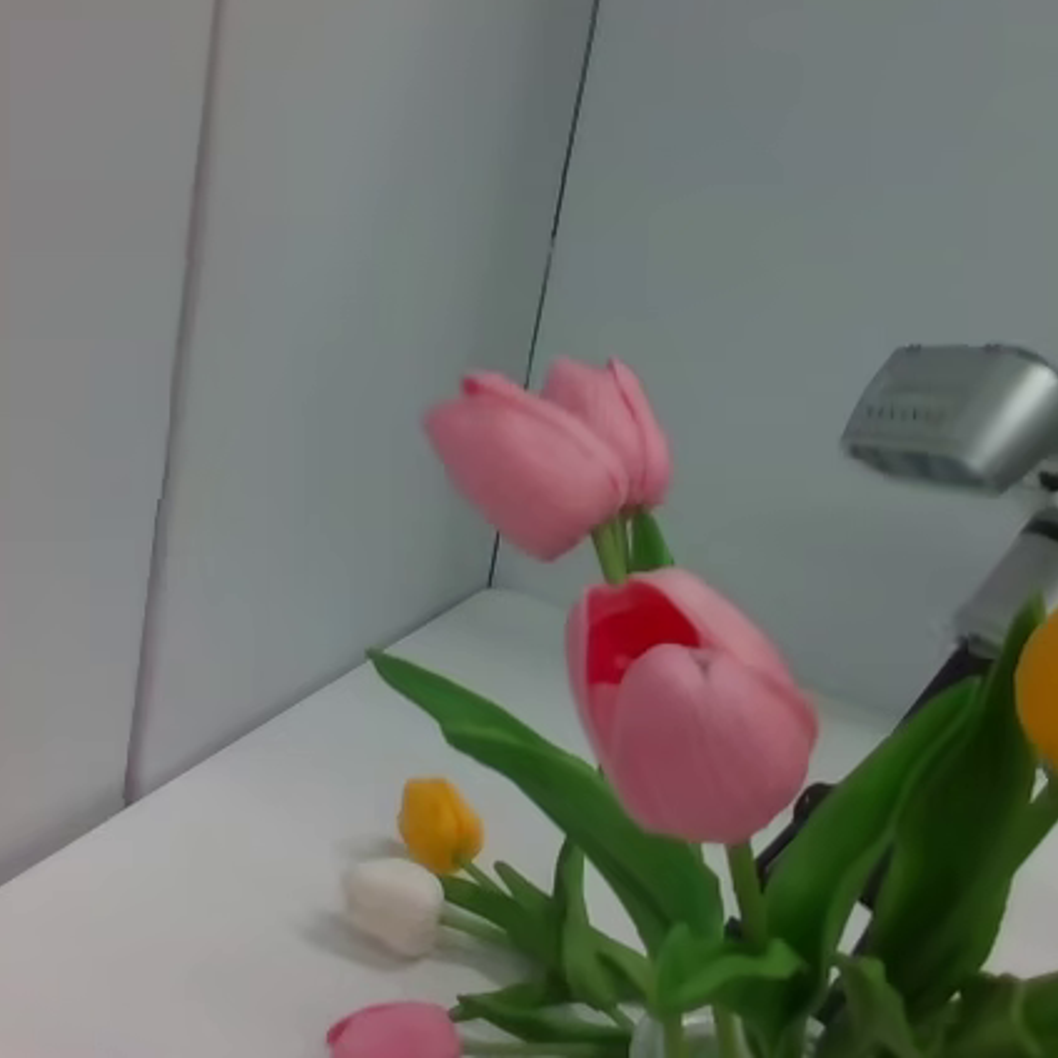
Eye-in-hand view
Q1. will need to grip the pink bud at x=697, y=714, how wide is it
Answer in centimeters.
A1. 3.0

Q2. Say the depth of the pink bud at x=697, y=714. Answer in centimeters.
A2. 21.6

